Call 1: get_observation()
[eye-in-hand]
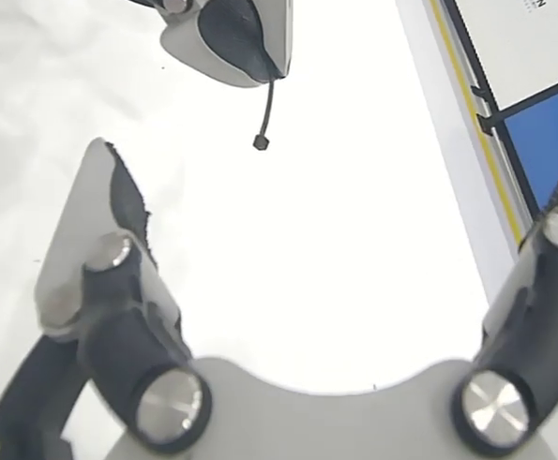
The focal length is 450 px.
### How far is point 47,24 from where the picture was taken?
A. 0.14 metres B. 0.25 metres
B

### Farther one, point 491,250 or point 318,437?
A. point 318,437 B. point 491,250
B

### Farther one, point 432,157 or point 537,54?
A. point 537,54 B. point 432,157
A

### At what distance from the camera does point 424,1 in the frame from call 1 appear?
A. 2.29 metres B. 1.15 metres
A

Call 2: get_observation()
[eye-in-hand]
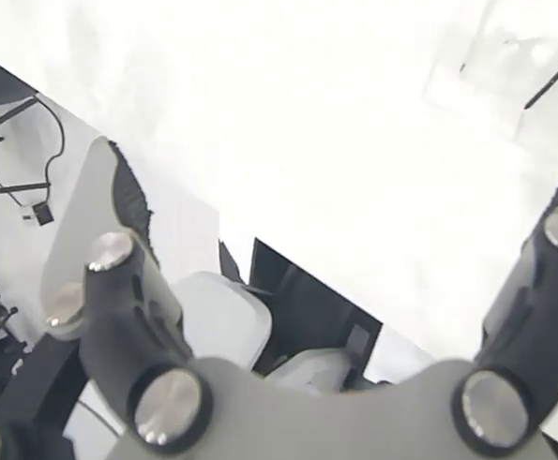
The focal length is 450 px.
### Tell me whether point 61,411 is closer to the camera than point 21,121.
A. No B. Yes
B

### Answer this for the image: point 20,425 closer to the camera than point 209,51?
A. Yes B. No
A

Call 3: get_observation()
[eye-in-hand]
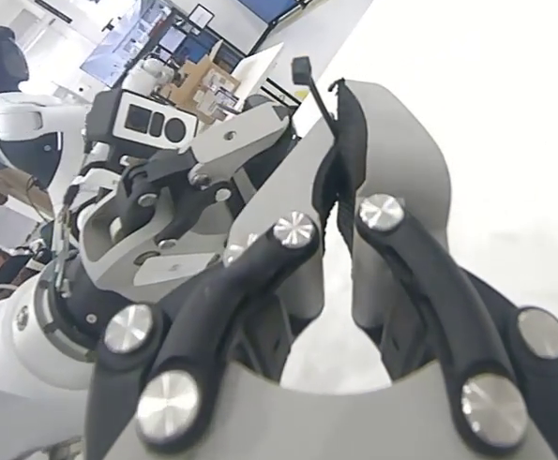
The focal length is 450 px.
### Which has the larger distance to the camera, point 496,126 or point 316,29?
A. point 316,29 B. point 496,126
A

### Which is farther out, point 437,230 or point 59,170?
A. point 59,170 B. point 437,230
A

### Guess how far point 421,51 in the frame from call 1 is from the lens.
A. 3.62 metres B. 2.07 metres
B

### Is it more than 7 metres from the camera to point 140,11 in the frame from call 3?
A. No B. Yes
A

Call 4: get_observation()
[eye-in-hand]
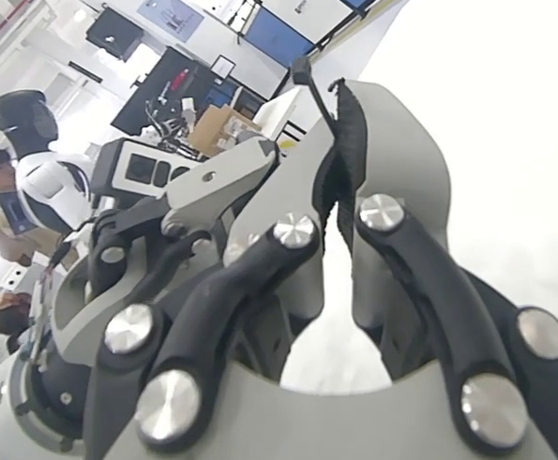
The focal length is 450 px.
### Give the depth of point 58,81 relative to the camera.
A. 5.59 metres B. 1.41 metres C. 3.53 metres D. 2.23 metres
A

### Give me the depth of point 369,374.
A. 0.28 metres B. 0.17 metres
A

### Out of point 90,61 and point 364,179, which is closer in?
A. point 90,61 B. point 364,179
B

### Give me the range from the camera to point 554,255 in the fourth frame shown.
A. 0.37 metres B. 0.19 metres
B

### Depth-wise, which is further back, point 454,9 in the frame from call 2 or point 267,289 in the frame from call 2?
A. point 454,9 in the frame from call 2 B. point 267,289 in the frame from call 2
B

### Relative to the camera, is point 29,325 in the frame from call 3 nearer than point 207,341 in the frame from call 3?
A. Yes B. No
B

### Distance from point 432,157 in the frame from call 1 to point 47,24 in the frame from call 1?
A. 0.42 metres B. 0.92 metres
A

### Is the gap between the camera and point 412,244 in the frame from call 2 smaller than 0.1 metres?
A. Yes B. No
B

